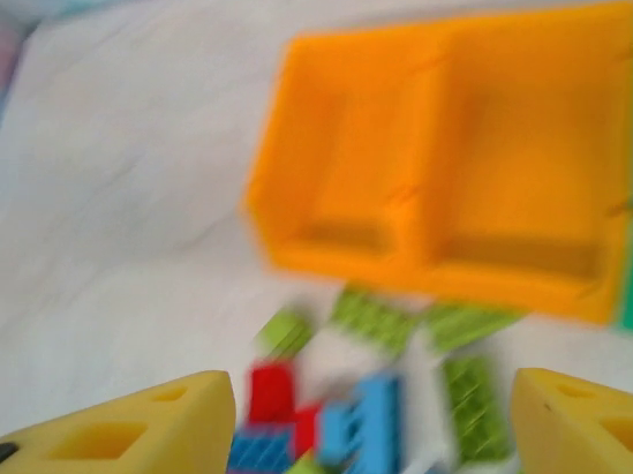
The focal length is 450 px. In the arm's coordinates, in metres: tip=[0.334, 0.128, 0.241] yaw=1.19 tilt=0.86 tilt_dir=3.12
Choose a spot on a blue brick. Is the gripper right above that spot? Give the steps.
Blue brick: pixel (381, 399)
Going straight down, the gripper lands at: (504, 381)
Error right in the image ≈ -0.075 m
Error up in the image ≈ -0.011 m
Image right, in the arm's axes = (cos(yaw), sin(yaw)) = (cos(1.19), sin(1.19)) = (0.372, 0.928)
Image up, in the arm's axes = (-sin(yaw), cos(yaw)) = (-0.928, 0.372)
Move = error right * image right + error up * image up = -0.075 * (0.372, 0.928) + (-0.011) * (-0.928, 0.372) = (-0.018, -0.074) m
Target = tip + move = (0.334, 0.128) + (-0.018, -0.074) = (0.316, 0.054) m
Length of the move = sqrt((-0.018)^2 + (-0.074)^2) = 0.076 m
Lined up (within 0.02 m)? 0.076 >= 0.02, so no
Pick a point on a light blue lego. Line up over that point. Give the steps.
Light blue lego: pixel (260, 450)
Going straight down, the gripper lands at: (504, 381)
Error right in the image ≈ -0.176 m
Error up in the image ≈ -0.048 m
Image right, in the arm's axes = (cos(yaw), sin(yaw)) = (cos(1.19), sin(1.19)) = (0.372, 0.928)
Image up, in the arm's axes = (-sin(yaw), cos(yaw)) = (-0.928, 0.372)
Move = error right * image right + error up * image up = -0.176 * (0.372, 0.928) + (-0.048) * (-0.928, 0.372) = (-0.021, -0.181) m
Target = tip + move = (0.334, 0.128) + (-0.021, -0.181) = (0.313, -0.053) m
Length of the move = sqrt((-0.021)^2 + (-0.181)^2) = 0.182 m
Lined up already (within 0.02 m)? 0.182 >= 0.02, so no
